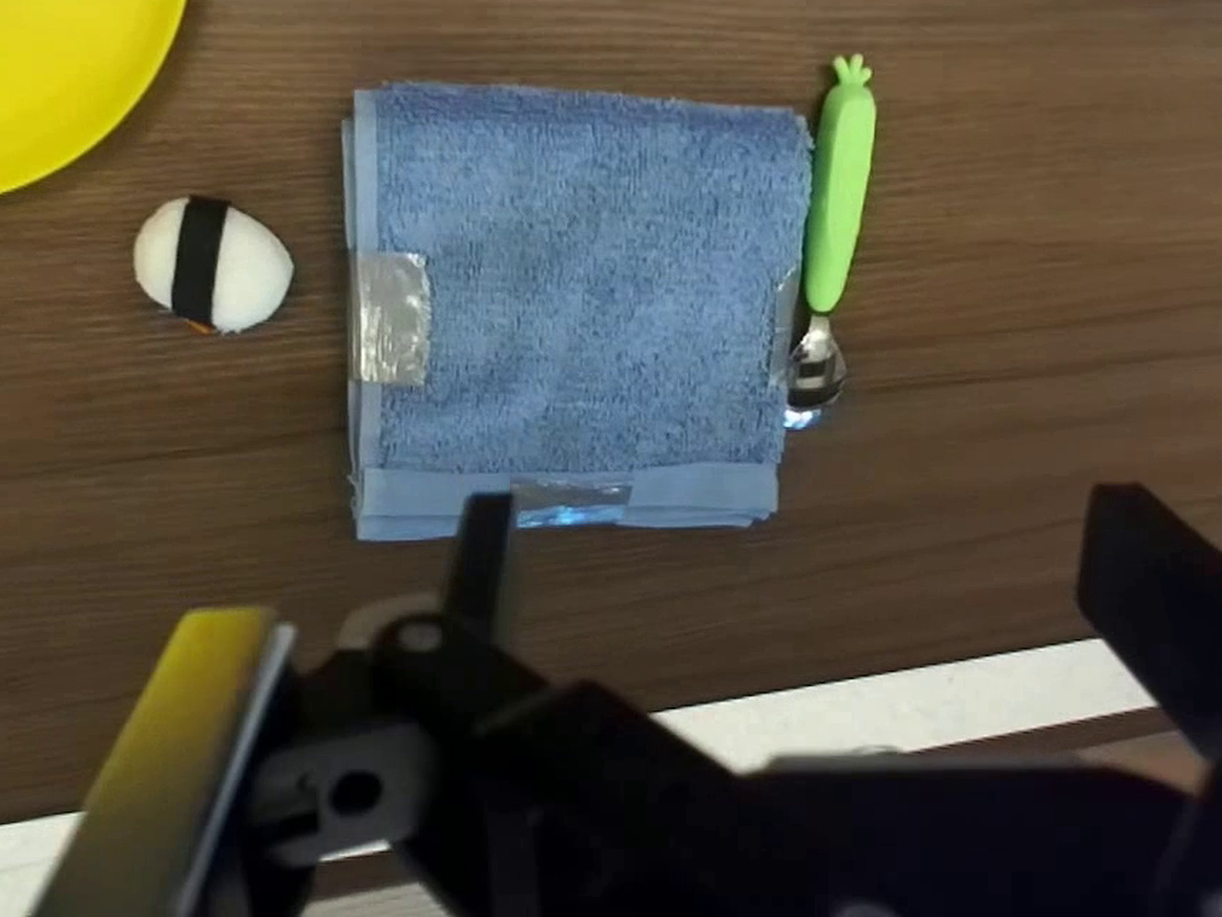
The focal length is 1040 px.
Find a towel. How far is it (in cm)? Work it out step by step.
Pixel: (596, 214)
Edges: (578, 93), (578, 523)
Size in the image = 523 − 93 = 430 px
Physical size ≈ 16.2 cm
Distance from the camera = focal length × physical size / size in the image = 1040 × 16.2 / 430 = 39.2 cm
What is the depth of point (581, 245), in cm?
37.6
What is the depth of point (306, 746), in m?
0.108
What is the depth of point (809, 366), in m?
0.414
